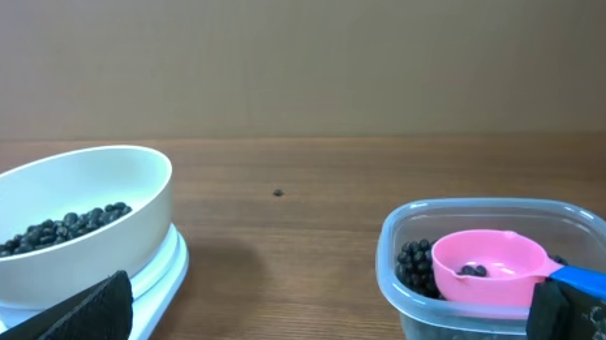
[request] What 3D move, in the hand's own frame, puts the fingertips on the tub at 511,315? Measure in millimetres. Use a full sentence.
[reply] Using the gripper's own axes, the move from the fingertips to the tub at 511,315 is 94 millimetres to the right, 108 millimetres down and 98 millimetres forward.
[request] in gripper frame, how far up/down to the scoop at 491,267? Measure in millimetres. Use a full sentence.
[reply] The TCP, moving up or down in the gripper's own frame to center on the scoop at 491,267, needs to go 137 millimetres down.
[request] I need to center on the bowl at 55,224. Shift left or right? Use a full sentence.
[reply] Horizontally, the bowl at 55,224 is offset from the gripper to the left.
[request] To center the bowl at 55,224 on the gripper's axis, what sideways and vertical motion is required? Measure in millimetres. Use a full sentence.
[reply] The in-plane displacement from the gripper axis to the bowl at 55,224 amounts to 247 millimetres to the left and 144 millimetres down.
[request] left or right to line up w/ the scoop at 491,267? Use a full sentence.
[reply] To reach the scoop at 491,267, the hand has to go right.
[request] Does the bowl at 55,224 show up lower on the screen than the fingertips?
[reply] No.
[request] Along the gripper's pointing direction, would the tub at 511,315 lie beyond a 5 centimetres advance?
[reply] Yes.
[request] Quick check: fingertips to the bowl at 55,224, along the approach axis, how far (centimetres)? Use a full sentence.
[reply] The along-axis distance from the fingertips to the bowl at 55,224 works out to 23 centimetres.
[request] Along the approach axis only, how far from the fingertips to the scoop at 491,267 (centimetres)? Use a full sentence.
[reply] Along the tool axis, the scoop at 491,267 sits beyond the tool tip by 17 centimetres.
